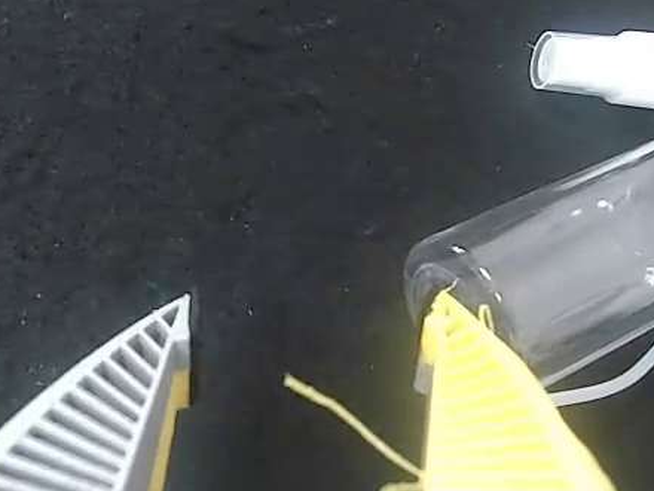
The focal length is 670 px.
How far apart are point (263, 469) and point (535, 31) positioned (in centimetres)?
16.6

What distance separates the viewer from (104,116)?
18.3 centimetres

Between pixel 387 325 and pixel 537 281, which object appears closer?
pixel 537 281

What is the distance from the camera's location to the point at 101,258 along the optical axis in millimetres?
167

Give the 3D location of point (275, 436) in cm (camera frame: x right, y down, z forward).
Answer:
(-1.2, 4.5, 16.0)

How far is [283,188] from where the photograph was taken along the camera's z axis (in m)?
0.19

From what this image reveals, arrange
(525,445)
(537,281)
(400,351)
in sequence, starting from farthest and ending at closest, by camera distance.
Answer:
1. (400,351)
2. (537,281)
3. (525,445)

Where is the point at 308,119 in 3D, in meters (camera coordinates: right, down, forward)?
(-0.005, -0.037, 0.197)

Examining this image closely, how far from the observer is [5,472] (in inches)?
3.33

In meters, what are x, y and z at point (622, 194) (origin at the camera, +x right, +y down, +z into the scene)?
(0.069, -0.012, 0.167)

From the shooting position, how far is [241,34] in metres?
0.20

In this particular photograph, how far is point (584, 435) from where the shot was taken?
177 mm

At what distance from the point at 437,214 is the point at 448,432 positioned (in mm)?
102

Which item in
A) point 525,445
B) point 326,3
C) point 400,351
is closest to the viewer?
point 525,445

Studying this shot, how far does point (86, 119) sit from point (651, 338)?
0.538 feet

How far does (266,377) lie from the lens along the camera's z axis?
16.5cm

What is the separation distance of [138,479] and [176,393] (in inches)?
0.90

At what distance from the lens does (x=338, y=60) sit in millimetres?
208

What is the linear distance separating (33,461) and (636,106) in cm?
20.9

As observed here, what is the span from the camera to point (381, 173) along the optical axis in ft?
0.64

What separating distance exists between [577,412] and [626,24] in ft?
0.46

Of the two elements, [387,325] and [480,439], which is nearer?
[480,439]

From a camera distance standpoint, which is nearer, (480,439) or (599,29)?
(480,439)
